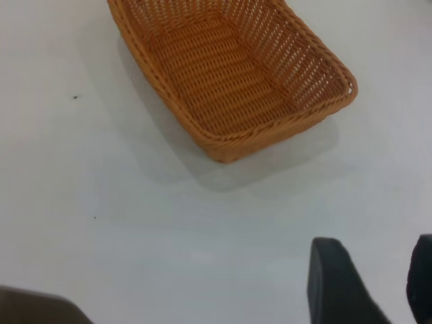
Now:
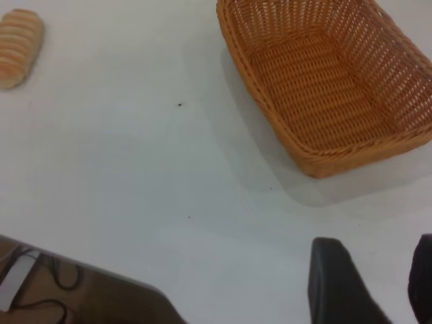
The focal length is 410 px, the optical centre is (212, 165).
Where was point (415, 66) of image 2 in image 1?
[308, 46]
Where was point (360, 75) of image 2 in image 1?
[259, 58]
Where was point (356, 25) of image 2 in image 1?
[251, 8]
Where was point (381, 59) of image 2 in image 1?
[277, 41]
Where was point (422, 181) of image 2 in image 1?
[322, 156]
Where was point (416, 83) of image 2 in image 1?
[310, 63]
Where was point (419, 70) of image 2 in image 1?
[311, 50]
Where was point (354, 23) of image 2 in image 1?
[249, 5]
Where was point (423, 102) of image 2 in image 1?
[317, 81]
